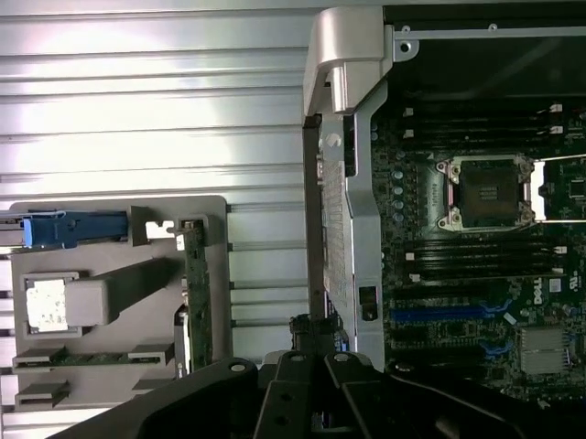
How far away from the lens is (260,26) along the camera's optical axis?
1.195 feet

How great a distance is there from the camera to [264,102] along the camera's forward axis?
36.8 cm

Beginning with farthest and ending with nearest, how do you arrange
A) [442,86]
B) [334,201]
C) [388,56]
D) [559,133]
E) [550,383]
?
[550,383]
[559,133]
[442,86]
[334,201]
[388,56]

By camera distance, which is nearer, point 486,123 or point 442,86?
point 442,86

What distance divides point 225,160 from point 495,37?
251 millimetres

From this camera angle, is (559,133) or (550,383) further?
(550,383)

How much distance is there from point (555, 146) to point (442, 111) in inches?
4.72

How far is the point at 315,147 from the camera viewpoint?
352mm

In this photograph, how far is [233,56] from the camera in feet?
1.20

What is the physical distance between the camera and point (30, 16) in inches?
14.28

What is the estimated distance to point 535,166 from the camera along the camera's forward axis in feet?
1.14

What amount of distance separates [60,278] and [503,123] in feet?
1.51

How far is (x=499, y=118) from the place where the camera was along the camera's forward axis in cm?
35.1

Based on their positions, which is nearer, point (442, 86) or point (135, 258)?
point (442, 86)

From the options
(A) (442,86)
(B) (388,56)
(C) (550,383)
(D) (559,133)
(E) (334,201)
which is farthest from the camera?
(C) (550,383)

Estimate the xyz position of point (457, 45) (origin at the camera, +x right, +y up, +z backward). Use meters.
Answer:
(0.099, 0.107, -0.214)

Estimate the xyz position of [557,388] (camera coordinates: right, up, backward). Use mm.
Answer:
(269, -167, -362)

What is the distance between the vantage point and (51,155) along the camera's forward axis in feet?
1.20

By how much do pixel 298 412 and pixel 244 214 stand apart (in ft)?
0.99

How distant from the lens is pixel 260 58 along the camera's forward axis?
366 mm

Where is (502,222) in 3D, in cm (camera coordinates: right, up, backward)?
(20.8, 0.1, -35.5)

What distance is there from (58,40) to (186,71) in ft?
0.44

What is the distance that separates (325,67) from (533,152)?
26.2 cm
